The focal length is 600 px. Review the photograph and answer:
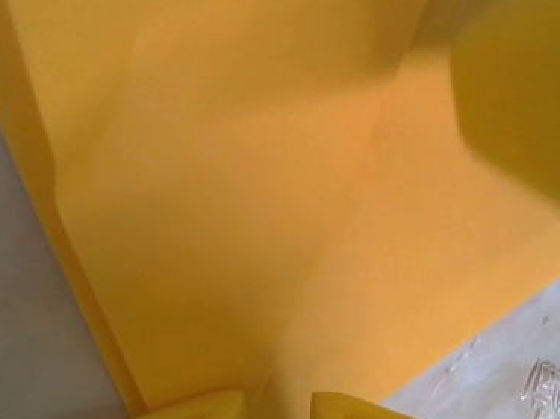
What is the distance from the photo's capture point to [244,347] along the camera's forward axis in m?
0.09

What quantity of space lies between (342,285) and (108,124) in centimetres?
4.7

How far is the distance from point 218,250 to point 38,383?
1.20 inches

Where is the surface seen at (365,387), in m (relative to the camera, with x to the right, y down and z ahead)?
(0.015, 0.032, 0.107)

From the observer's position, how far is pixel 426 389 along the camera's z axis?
11.5cm

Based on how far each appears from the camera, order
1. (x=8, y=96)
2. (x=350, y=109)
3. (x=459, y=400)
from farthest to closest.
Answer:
1. (x=459, y=400)
2. (x=350, y=109)
3. (x=8, y=96)

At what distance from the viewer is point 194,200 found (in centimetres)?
8.6

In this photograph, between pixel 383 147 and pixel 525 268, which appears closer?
pixel 383 147

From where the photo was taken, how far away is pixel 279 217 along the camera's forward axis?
0.09 metres

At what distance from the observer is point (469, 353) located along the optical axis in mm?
119

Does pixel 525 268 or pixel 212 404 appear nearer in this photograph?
pixel 212 404

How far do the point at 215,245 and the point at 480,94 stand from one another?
0.140 feet

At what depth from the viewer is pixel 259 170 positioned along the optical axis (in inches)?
3.54

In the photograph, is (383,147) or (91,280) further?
(383,147)

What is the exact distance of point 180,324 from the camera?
0.287ft

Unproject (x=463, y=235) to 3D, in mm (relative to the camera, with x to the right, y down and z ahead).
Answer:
(35, 5, 113)

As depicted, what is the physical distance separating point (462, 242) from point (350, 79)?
0.131 ft

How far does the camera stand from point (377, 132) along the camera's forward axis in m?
0.10

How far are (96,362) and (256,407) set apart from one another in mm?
28

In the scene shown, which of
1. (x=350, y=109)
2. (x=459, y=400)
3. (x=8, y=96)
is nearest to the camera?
(x=8, y=96)

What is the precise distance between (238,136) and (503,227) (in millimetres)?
61

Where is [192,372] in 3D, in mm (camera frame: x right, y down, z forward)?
(-13, 25, 90)

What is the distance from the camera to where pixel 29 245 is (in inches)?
2.98
